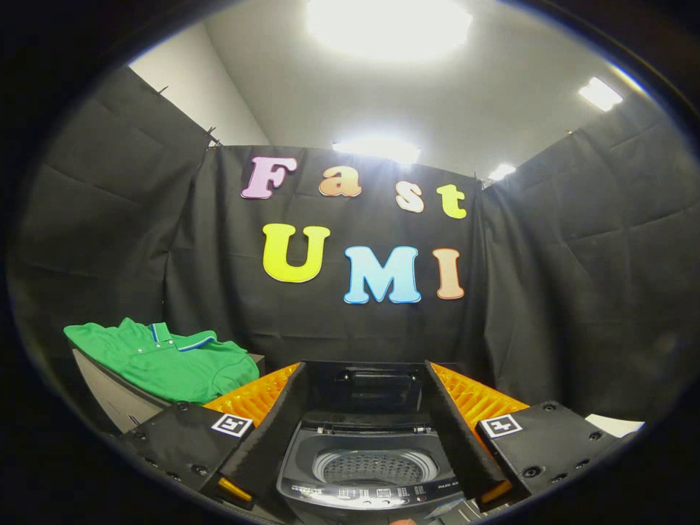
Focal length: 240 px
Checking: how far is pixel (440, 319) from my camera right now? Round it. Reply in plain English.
Around 43 inches.
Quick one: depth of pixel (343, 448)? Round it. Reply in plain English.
Pixel (343, 448) sits about 15 inches away.
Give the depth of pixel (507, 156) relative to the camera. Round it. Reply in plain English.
91 inches.
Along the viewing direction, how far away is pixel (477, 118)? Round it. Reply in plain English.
Depth: 73 inches.
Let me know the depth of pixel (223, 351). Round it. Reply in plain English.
Approximately 16 inches.
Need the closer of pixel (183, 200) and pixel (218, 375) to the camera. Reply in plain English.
Closer: pixel (218, 375)
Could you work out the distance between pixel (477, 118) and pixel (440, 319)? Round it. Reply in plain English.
Best guess: 96 inches.
